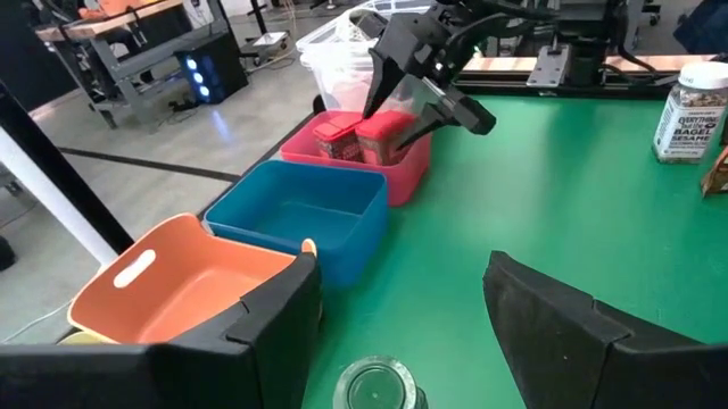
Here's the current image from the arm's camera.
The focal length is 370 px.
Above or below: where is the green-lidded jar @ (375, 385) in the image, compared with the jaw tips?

Below

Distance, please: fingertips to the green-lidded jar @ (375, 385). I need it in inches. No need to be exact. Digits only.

5

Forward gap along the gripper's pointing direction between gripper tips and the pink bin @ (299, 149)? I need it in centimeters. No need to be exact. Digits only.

43

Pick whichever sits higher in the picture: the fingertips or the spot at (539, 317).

The fingertips

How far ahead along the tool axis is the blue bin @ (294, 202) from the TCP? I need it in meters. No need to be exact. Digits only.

0.40

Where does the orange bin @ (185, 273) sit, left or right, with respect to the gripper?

left

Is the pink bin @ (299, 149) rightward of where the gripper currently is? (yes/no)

No

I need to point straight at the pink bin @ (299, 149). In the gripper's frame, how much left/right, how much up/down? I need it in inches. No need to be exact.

4 left, 2 down

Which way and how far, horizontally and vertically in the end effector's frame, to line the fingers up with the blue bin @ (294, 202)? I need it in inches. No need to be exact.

5 left, 5 down

